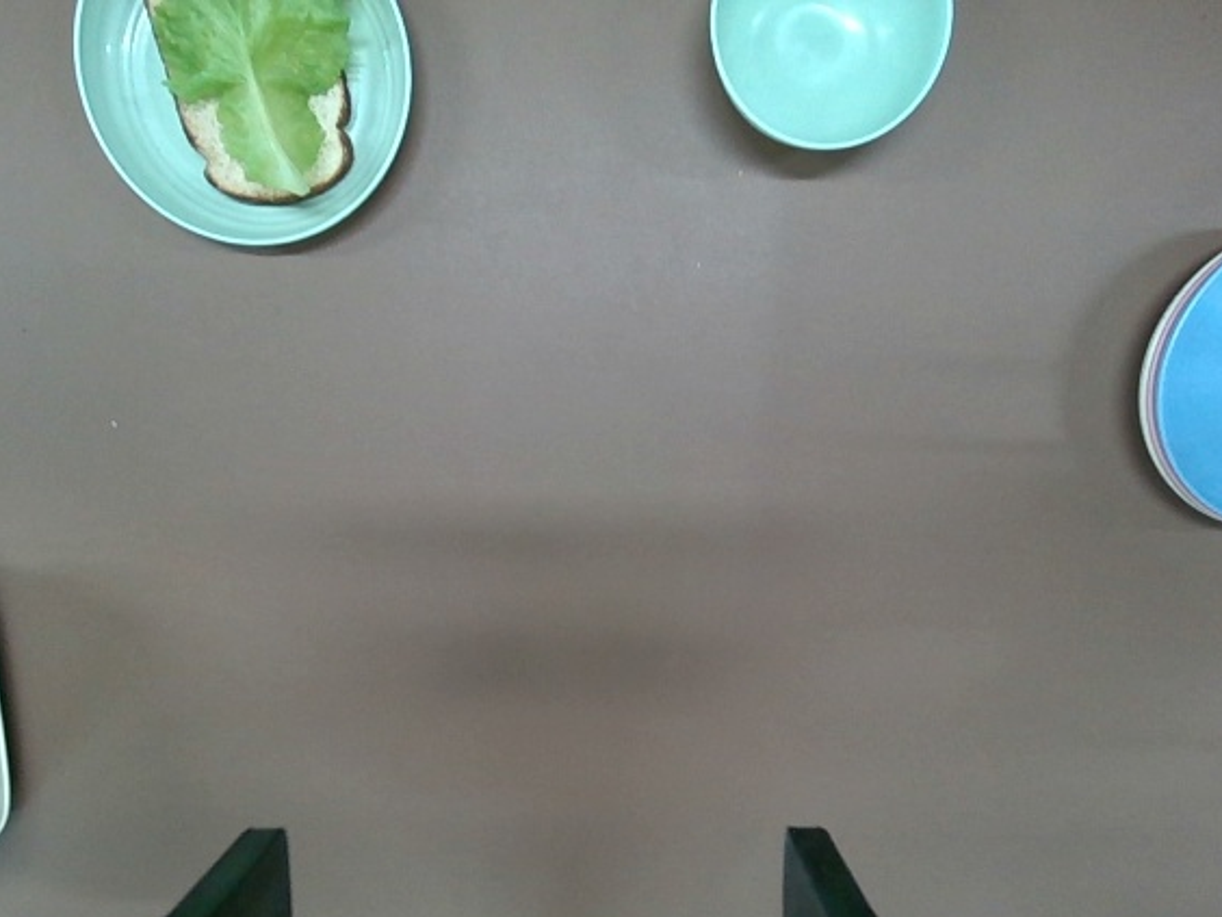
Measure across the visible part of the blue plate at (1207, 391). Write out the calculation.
Physical span ≈ 16.1 cm
Edge pixels: (1209, 263), (1209, 514)
Span in pixels = 514 - 263 = 251 px
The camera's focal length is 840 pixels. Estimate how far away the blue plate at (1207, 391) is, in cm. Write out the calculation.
Depth = focal length × physical span / span in pixels = 840 × 16.1 / 251 = 53.9 cm
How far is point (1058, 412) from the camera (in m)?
0.559
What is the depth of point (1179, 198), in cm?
52.9
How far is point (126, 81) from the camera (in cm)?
50.7
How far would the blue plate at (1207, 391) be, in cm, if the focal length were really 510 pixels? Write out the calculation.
Depth = focal length × physical span / span in pixels = 510 × 16.1 / 251 = 32.7 cm
